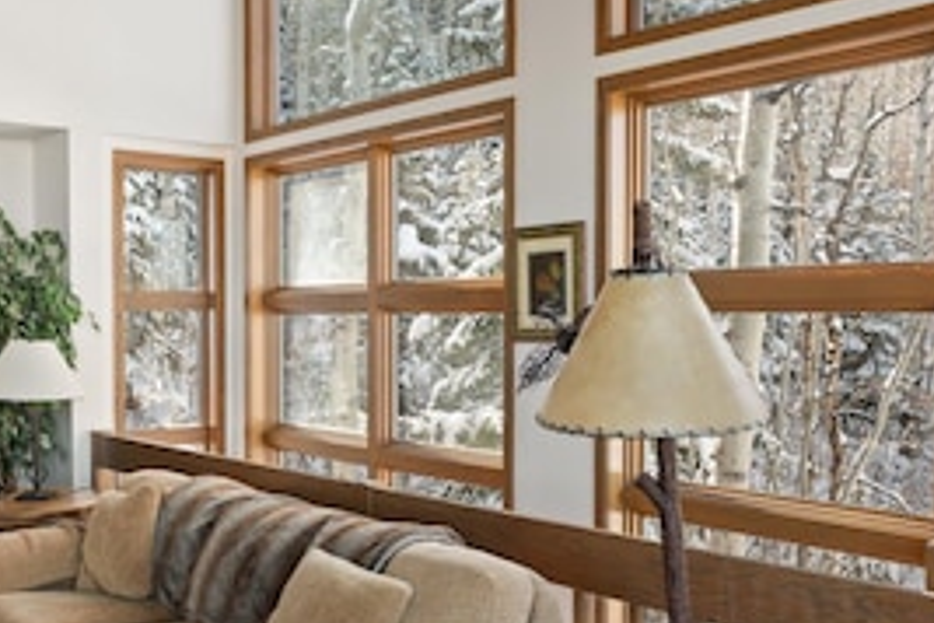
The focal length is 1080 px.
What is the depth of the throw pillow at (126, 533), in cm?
355.1
